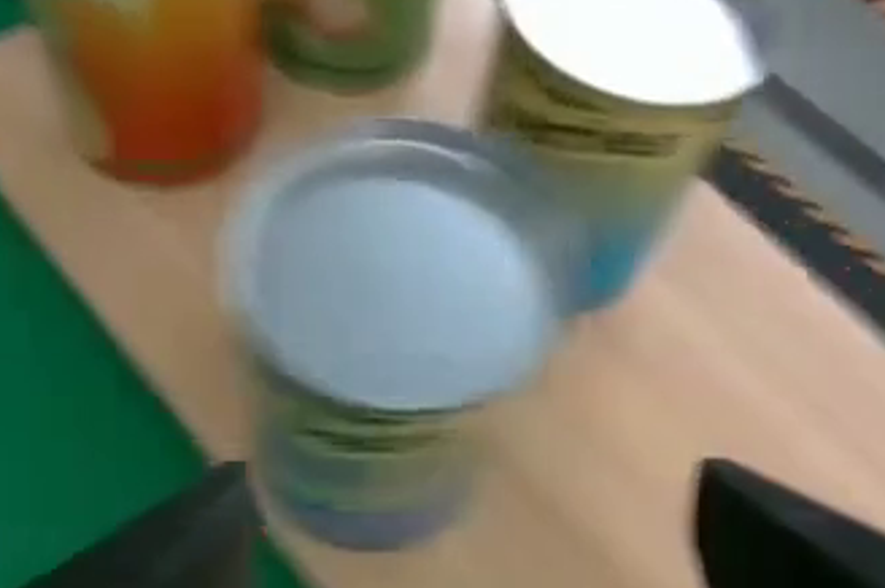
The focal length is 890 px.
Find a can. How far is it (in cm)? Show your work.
Position in the image: (630, 66)
Endpoints: (502, 32), (704, 161)
Span in the image = sqrt((704 - 502)^2 + (161 - 32)^2) = 240 px
Real span ≈ 5.9 cm
Distance = focal length * real span / span in the image = 890 * 5.9 / 240 = 21.9 cm
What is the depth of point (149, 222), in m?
0.277
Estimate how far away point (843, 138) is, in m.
1.523
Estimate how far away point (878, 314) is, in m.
1.359
